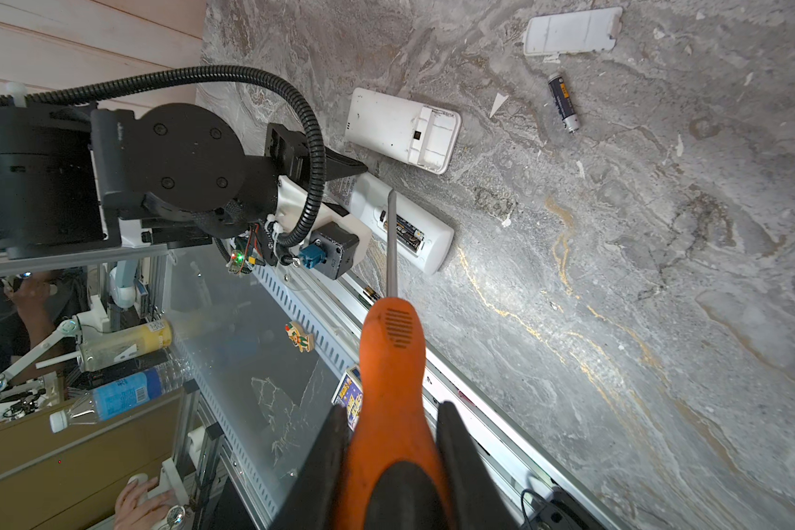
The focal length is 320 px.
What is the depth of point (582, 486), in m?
0.264
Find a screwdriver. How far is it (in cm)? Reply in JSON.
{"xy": [394, 483], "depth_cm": 6.4}
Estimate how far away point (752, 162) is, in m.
0.185
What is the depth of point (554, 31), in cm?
23.6
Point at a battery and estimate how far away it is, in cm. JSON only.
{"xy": [558, 88], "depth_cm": 23.2}
